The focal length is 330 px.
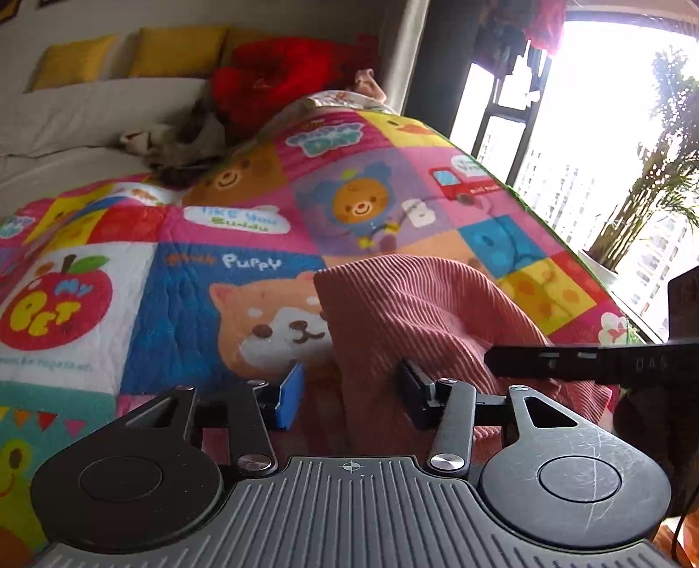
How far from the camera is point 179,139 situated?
79.5 centimetres

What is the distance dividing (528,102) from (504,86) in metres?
0.377

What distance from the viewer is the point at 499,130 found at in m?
2.665

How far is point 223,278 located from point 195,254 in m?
0.049

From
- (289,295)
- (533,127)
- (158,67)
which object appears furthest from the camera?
(533,127)

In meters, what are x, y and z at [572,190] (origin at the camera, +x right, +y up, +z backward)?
(1.782, 0.793, -2.088)

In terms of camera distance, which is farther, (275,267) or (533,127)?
(533,127)

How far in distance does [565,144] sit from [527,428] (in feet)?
9.472

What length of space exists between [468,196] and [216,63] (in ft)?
3.781

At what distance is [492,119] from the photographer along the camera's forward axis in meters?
2.719

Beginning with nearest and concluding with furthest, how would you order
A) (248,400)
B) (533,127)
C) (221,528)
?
(221,528) → (248,400) → (533,127)

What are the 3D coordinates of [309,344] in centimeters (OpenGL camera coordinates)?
(-3.2, -4.4, -25.8)

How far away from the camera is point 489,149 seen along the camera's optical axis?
9.301ft

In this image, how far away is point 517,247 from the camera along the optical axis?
40.2 centimetres

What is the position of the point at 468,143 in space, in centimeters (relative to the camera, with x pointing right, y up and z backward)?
(127.1, 154.7, -307.5)

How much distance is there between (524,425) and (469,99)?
3.735 metres

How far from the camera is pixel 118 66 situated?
0.870 metres

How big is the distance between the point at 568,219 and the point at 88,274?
2832 millimetres

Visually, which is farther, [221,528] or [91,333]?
[91,333]

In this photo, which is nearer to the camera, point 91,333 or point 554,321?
point 91,333

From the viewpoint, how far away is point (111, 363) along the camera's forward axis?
0.182 m

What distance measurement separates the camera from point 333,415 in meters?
0.203

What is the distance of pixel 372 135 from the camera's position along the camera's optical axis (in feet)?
1.792
